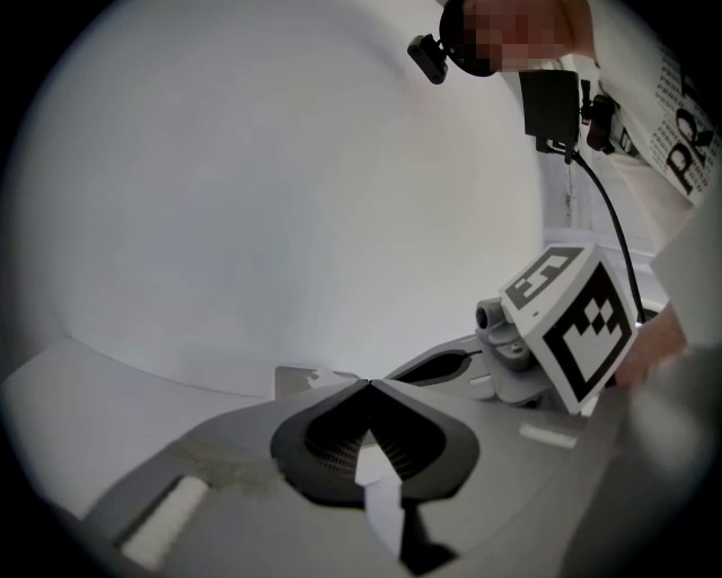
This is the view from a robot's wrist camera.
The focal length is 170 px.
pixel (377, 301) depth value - 29.6 cm
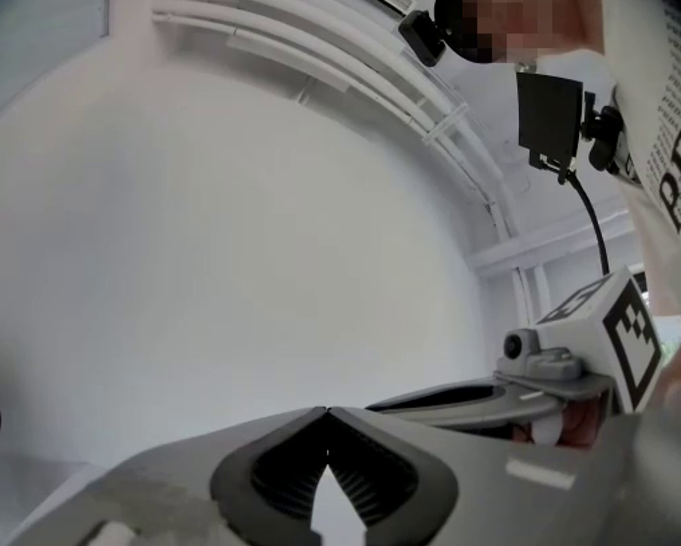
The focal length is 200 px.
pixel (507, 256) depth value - 157.3 cm
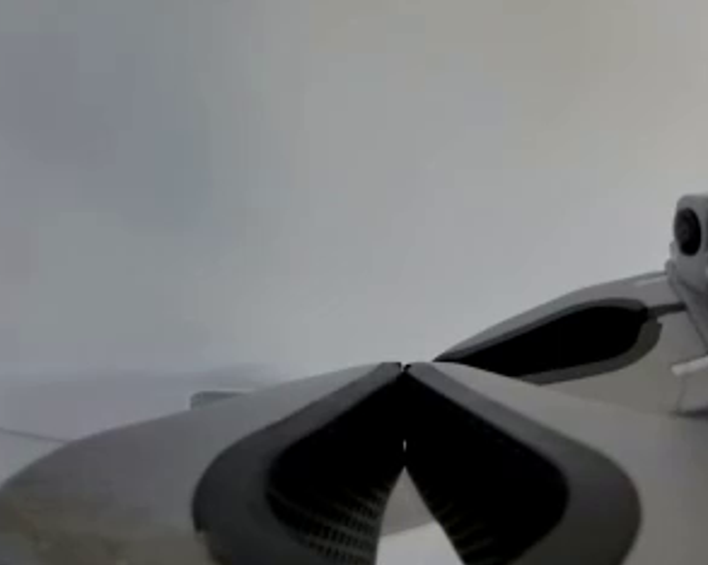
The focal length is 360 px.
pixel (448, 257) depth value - 33.7 cm
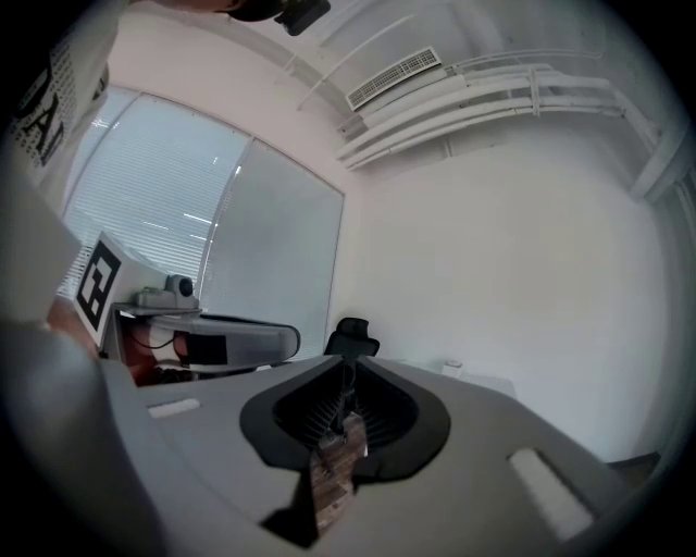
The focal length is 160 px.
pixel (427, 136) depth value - 135.6 cm
